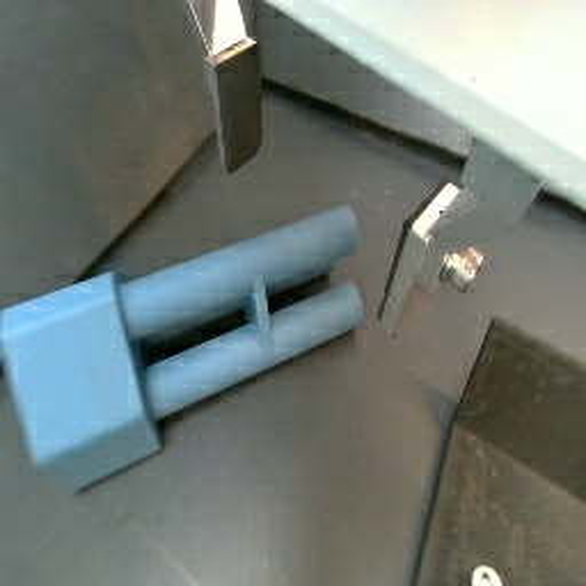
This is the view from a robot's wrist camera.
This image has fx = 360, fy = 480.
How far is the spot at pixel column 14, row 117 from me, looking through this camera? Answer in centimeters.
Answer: 19.2 cm
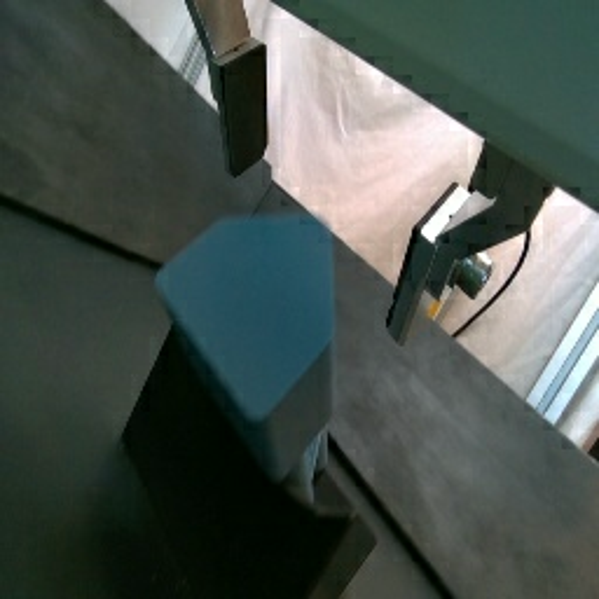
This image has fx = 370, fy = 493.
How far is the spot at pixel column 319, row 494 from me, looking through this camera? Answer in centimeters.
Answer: 24.0 cm
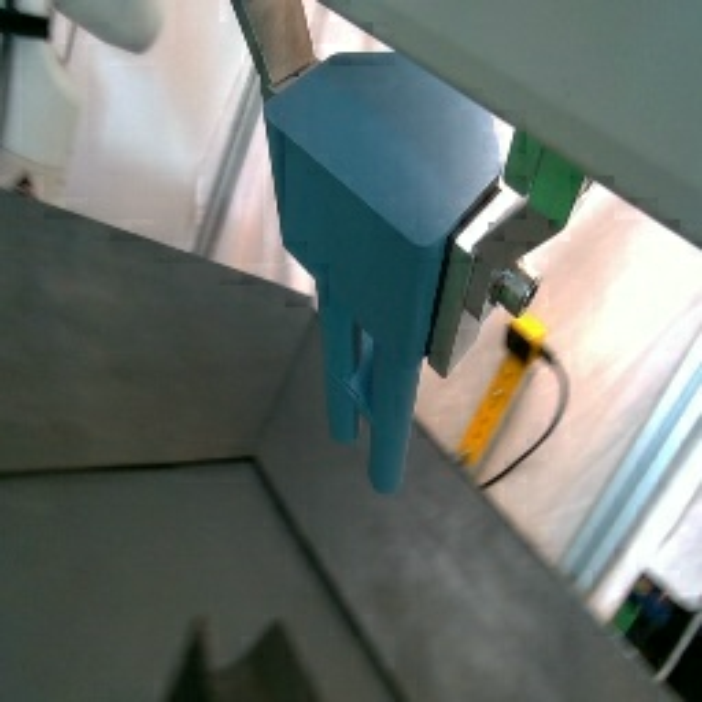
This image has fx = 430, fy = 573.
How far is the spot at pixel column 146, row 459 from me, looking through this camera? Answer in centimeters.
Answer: 49.6 cm
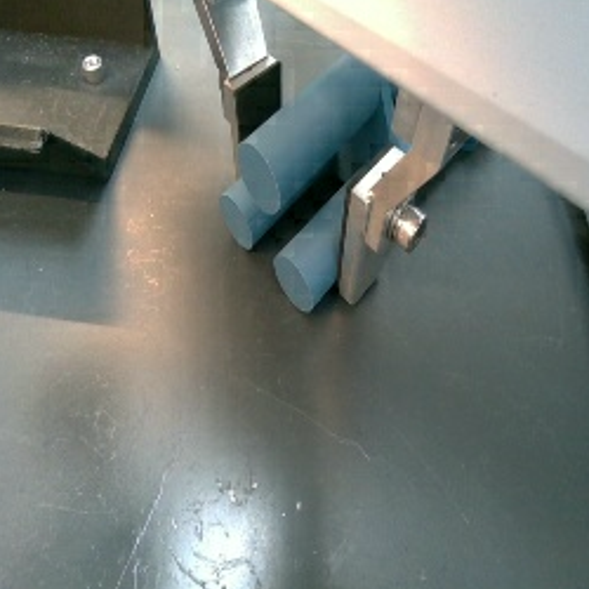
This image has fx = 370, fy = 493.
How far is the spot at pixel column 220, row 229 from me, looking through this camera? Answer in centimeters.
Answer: 15.2 cm
